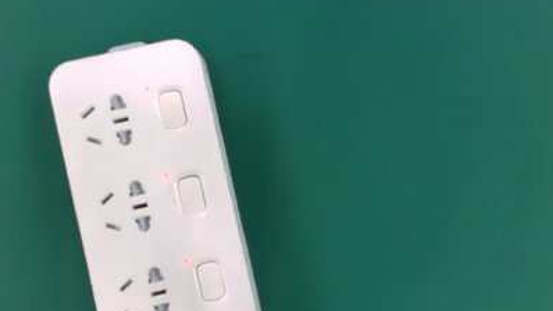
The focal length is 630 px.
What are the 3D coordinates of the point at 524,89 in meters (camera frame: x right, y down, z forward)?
(0.129, -0.034, 0.325)

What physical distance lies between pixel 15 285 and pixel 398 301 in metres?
0.197

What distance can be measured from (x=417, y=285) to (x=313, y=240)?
58mm

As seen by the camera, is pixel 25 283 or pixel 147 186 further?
pixel 25 283

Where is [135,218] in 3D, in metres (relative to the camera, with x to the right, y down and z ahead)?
(-0.067, 0.030, 0.298)

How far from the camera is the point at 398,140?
325mm

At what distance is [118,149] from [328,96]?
109 millimetres

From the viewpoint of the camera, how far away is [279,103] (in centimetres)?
32.8

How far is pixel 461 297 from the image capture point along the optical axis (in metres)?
0.319

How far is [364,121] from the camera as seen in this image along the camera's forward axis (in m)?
0.326

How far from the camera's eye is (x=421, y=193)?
0.323 meters

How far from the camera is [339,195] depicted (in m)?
0.324

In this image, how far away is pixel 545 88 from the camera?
12.80 inches

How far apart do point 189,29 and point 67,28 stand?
0.209 feet

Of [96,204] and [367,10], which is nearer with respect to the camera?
[96,204]

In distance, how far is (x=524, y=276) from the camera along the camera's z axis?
1.046 ft

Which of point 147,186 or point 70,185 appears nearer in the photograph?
point 147,186

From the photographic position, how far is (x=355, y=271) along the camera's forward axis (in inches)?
12.65

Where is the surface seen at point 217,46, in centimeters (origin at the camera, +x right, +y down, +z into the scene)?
(-3.1, -5.7, 33.1)

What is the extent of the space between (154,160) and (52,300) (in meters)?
0.096

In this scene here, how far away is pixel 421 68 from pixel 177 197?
14.2 cm
